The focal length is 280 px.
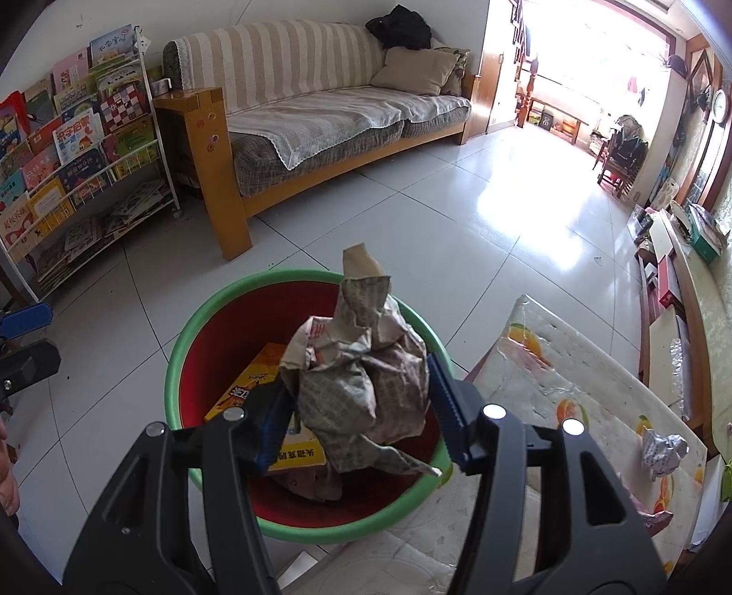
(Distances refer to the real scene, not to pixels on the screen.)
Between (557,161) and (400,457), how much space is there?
10.135 feet

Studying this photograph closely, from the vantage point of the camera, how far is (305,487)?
0.266 metres

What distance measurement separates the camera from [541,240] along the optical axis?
3.800 ft

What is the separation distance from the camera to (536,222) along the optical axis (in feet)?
4.143

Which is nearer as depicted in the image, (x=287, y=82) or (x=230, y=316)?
(x=230, y=316)

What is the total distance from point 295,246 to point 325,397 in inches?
37.58

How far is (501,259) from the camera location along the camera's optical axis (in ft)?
3.384

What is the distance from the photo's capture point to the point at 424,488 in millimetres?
146

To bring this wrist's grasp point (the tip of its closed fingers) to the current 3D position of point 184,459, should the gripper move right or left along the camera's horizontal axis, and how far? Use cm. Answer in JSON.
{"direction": "left", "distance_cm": 5.4}

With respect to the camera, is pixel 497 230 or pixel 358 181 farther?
pixel 358 181

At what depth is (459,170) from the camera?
1.547 meters

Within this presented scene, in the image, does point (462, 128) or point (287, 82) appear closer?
point (287, 82)

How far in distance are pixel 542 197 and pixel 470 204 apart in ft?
2.178

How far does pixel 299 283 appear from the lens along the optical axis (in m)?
0.276

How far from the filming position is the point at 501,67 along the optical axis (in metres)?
1.729

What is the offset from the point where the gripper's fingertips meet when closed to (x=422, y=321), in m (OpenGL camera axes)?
(0.050, 0.006, -0.116)

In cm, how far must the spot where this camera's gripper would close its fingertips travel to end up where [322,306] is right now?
17.0

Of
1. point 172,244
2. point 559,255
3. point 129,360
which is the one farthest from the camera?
point 559,255

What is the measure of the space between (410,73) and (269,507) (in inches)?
79.50

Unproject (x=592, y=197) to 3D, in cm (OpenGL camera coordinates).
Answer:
(191.1, 74.7, -168.5)

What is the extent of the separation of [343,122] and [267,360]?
3.073ft

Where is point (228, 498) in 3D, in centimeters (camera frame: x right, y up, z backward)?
(-3.0, -4.6, -4.3)

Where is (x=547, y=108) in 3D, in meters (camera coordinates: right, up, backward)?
(2.856, 2.767, -3.012)

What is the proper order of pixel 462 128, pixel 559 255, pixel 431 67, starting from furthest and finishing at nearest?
pixel 462 128
pixel 431 67
pixel 559 255

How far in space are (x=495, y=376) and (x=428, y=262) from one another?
76.9 cm

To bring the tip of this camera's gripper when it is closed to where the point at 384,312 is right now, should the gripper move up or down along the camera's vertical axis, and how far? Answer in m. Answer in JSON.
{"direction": "up", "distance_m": 0.027}

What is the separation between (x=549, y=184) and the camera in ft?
5.428
